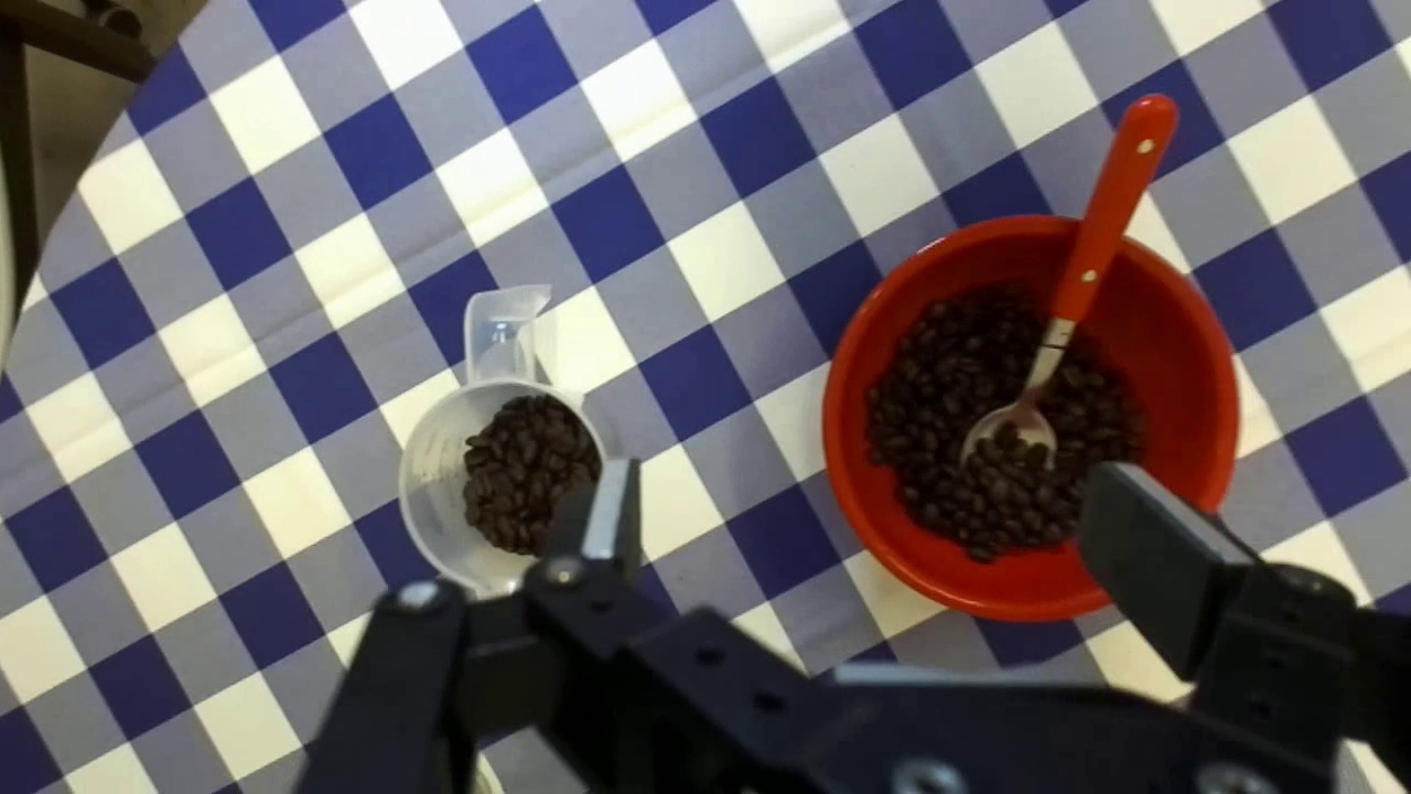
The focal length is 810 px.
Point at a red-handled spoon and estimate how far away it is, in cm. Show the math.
Pixel: (1115, 197)
Edges: (1015, 436), (1152, 95)
Span in the image = √((1152 − 1015)² + (436 − 95)²) = 367 px
Real span ≈ 14.7 cm
Distance = focal length × real span / span in the image = 810 × 14.7 / 367 = 32.4 cm
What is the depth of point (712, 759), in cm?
8.6
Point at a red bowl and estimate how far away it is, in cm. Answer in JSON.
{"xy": [1185, 386], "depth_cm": 33.2}
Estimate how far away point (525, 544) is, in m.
0.373
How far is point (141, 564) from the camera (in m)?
0.412
